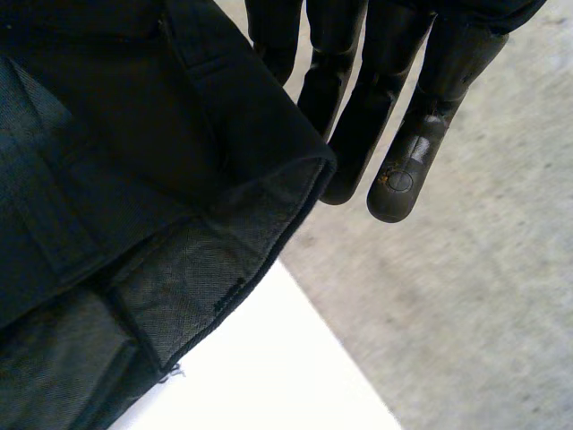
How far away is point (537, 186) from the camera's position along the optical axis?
52.1 cm

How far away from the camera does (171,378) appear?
1.120 feet

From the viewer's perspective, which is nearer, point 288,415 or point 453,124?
point 288,415

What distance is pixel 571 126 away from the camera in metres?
0.500

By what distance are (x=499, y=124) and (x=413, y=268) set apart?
261 mm

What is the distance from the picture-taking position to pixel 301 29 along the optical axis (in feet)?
2.062

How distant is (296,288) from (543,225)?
412mm

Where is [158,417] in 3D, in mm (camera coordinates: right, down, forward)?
(-109, 180, 307)

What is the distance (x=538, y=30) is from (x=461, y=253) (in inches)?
13.61

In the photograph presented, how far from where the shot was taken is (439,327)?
1.943ft

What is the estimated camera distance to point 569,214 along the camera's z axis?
0.510 m

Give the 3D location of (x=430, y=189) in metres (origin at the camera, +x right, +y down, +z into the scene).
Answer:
(0.241, -0.037, 0.577)

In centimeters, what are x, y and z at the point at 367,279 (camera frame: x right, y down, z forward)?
(15.0, 12.1, 63.0)

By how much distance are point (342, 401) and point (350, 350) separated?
12.4 centimetres

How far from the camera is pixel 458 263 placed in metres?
0.572

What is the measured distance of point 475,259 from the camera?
56.2 cm

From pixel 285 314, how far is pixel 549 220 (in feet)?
1.398

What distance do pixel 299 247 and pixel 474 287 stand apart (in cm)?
30.2

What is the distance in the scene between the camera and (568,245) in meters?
0.514

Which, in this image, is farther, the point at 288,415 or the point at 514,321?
the point at 514,321

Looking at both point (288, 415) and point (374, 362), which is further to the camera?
point (374, 362)
